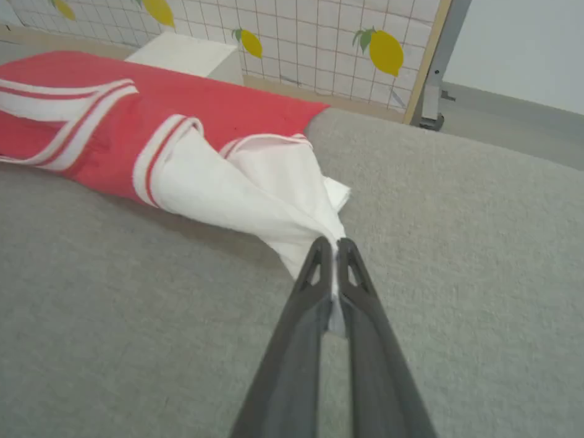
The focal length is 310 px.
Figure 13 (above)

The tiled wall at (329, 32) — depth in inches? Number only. 27.1
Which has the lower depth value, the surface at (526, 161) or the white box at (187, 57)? surface at (526, 161)
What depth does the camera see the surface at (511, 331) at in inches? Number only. 6.5
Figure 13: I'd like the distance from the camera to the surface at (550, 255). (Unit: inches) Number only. 7.6
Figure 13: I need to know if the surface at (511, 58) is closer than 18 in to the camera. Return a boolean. False
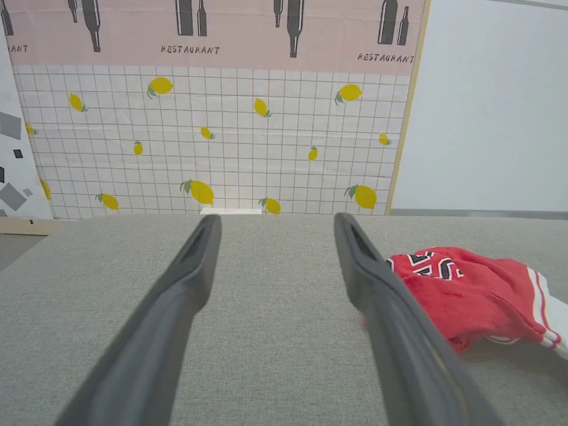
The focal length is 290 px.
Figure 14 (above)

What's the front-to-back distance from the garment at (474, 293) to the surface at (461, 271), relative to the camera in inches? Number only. 2.3
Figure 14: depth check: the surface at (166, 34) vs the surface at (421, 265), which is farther surface at (166, 34)
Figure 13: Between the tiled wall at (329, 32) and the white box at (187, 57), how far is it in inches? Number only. 14.1
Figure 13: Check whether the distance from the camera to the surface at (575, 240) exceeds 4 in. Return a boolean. True
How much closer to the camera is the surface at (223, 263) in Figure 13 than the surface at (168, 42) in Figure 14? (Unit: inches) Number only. 25.1
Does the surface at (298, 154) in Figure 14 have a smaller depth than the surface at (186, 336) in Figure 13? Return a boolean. False
